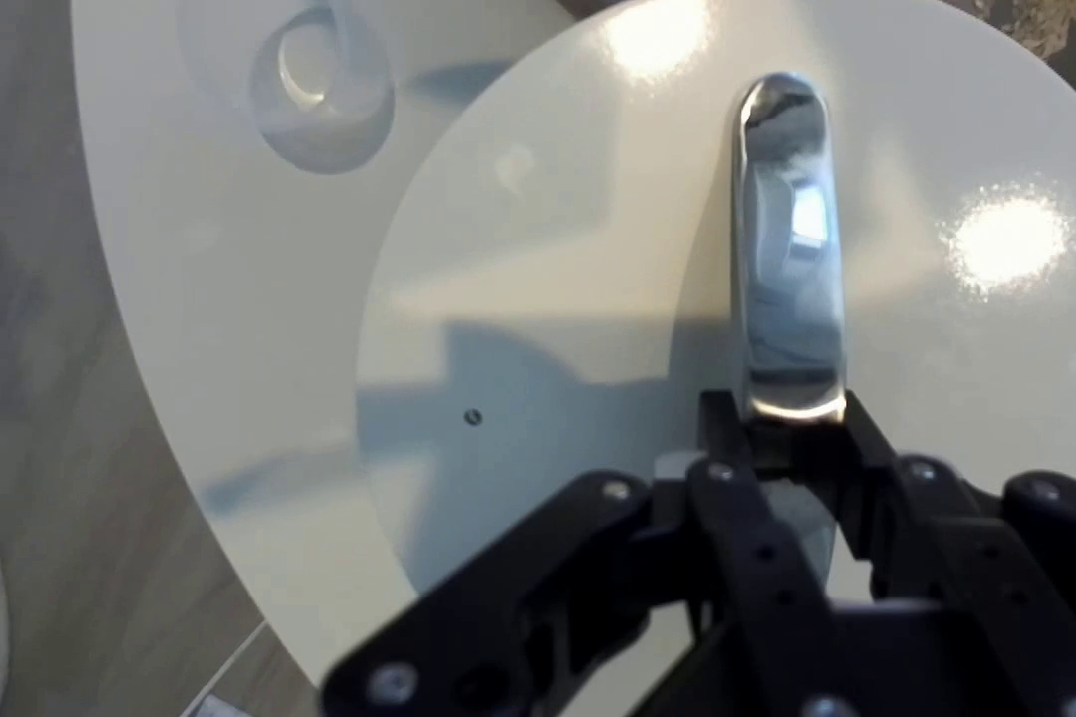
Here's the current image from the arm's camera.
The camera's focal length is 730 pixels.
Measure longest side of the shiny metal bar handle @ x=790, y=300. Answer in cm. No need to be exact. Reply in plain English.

The object referred to as the shiny metal bar handle @ x=790, y=300 is roughly 8cm long.

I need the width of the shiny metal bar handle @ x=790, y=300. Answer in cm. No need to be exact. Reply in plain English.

The span of the shiny metal bar handle @ x=790, y=300 from edge to edge is 2cm.

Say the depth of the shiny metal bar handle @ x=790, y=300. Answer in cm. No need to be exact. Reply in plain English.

The estimated depth of the shiny metal bar handle @ x=790, y=300 from the camera is 16cm.

